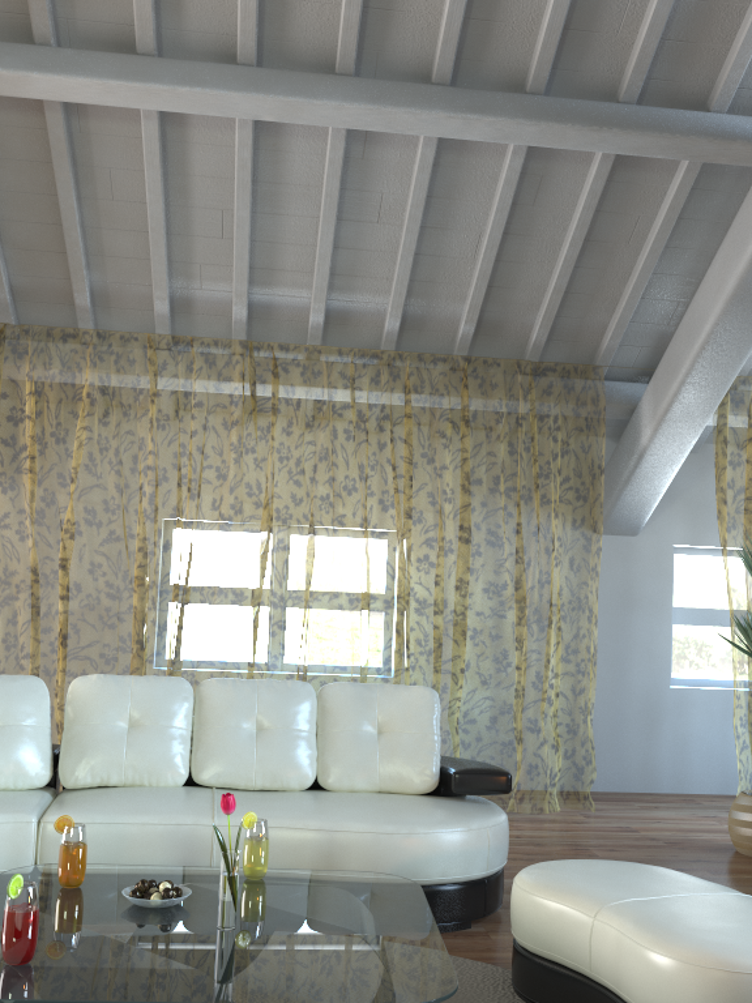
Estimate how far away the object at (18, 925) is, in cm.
249.1
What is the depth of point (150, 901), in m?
3.008
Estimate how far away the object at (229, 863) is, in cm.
284.6
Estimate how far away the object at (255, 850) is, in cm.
335.2
